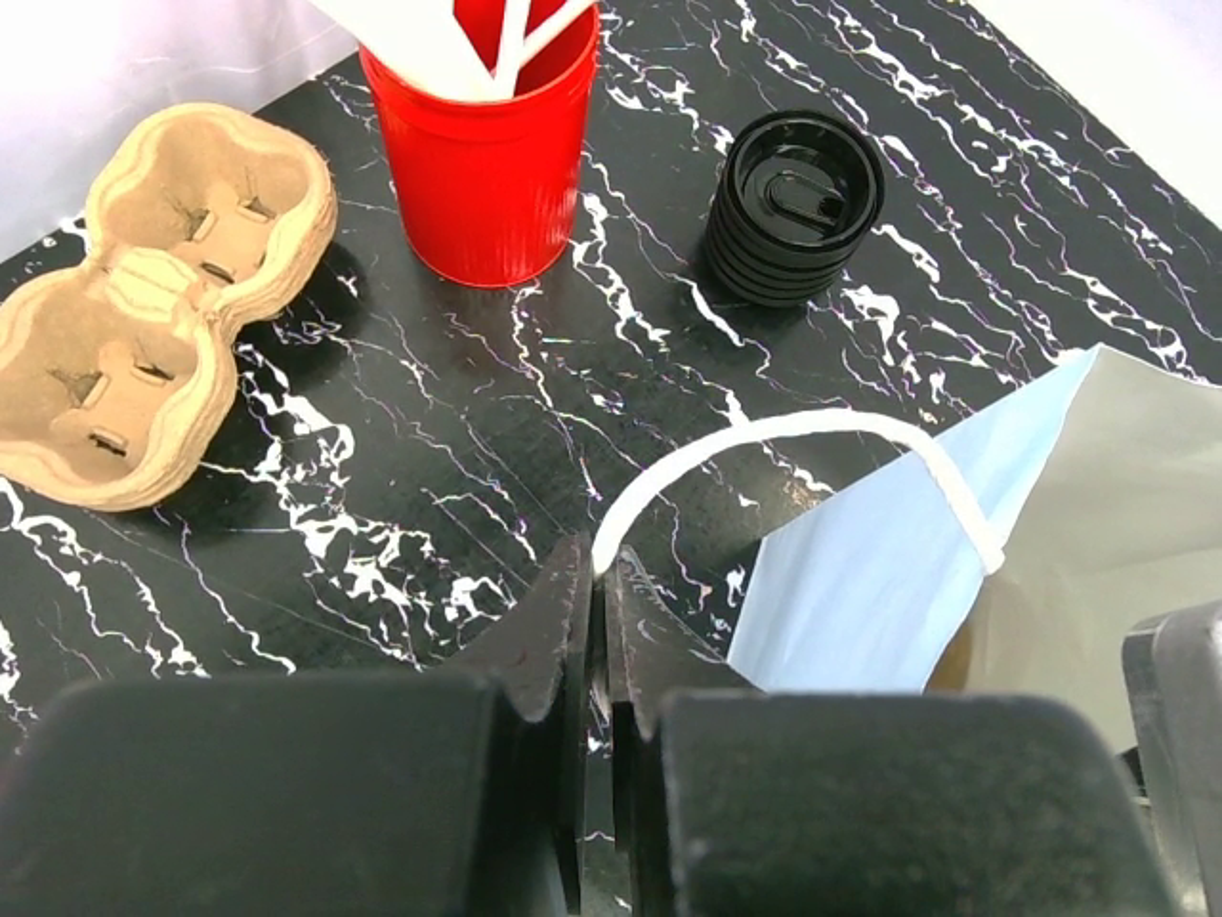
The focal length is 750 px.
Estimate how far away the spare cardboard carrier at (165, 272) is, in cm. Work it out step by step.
Actual span ≈ 21.3 cm
Endpoints: (36, 489), (258, 119)
Apparent span = √((258 - 36)² + (489 - 119)²) = 431 px
Depth = focal length × actual span / apparent span = 750 × 21.3 / 431 = 37.1 cm
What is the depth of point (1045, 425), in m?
0.18
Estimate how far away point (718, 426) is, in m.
0.45
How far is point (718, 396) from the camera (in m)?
0.45
